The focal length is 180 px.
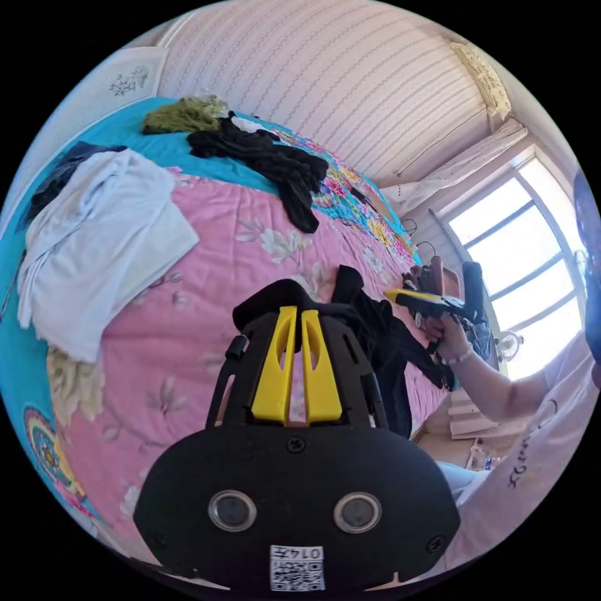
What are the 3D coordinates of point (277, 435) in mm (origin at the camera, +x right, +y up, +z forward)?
(-8, -42, 48)

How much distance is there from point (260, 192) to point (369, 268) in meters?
0.442

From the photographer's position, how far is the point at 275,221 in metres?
0.419

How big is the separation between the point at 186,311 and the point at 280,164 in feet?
1.930

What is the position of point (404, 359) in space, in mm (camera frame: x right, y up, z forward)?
(321, -164, 488)

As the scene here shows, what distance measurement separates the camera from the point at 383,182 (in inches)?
61.98

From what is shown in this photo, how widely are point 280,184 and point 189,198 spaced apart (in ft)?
0.982

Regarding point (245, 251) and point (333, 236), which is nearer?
point (245, 251)

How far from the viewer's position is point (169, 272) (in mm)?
233

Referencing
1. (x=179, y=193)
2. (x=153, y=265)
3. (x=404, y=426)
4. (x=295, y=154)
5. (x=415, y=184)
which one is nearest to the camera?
(x=153, y=265)

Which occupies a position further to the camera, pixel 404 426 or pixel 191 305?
pixel 404 426

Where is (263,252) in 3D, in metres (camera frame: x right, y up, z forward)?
(-0.084, 0.115, 0.358)

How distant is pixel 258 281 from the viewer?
12.83 inches

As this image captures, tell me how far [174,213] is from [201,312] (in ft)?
0.619

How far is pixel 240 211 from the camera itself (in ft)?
1.205

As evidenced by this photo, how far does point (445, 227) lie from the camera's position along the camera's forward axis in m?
1.497

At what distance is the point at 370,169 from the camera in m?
1.414

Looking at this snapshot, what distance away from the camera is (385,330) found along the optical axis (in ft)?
1.595

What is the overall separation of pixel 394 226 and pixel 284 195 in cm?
104.0

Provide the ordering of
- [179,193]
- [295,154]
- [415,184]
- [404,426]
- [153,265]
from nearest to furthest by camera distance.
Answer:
1. [153,265]
2. [179,193]
3. [404,426]
4. [295,154]
5. [415,184]

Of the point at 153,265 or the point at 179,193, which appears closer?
the point at 153,265

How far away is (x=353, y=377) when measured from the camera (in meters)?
0.073

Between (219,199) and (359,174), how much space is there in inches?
62.84
